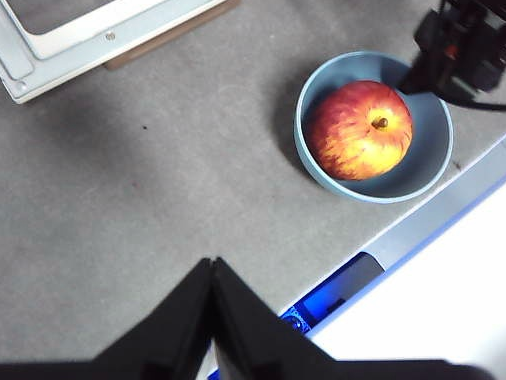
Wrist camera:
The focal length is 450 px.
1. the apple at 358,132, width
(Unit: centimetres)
7.6 cm
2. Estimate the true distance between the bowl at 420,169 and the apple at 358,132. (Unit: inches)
2.7 in
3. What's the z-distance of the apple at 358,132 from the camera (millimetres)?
333 mm
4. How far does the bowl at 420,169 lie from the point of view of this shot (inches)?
14.2 in
